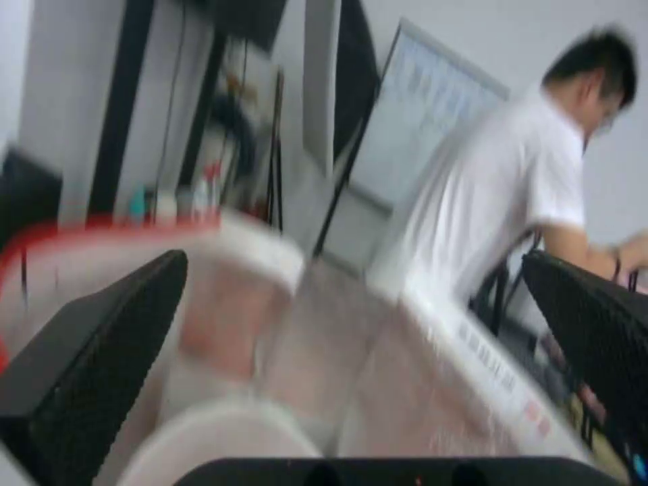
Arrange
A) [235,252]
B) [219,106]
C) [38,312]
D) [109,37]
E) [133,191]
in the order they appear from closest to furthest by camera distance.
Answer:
[38,312] < [235,252] < [109,37] < [133,191] < [219,106]

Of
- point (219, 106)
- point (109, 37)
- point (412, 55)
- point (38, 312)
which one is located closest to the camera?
point (38, 312)

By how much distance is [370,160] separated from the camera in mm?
2570

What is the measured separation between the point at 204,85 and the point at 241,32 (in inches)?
8.98

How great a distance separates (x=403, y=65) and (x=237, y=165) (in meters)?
1.44

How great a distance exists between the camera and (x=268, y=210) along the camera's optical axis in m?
2.27

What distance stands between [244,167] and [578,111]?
1.32 meters

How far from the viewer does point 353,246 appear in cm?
282.9

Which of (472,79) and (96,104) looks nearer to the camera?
(96,104)

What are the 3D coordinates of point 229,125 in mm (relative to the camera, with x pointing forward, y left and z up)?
(1562, 456, 430)

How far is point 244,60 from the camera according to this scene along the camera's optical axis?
7.202 ft

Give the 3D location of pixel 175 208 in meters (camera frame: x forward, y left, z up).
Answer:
(1.180, 0.536, 0.102)

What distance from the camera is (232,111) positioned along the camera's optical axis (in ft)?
5.08

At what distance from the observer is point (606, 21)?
2.20m

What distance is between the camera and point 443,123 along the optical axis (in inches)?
95.82

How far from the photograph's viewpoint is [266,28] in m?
1.21

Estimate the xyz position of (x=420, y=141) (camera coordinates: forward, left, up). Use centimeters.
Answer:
(248.8, -71.8, 59.7)

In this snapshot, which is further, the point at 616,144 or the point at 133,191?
the point at 616,144

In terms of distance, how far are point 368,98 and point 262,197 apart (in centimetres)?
105.0

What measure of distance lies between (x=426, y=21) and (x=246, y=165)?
1577mm

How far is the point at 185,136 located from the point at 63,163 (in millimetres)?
446

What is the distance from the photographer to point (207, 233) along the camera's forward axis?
308 millimetres
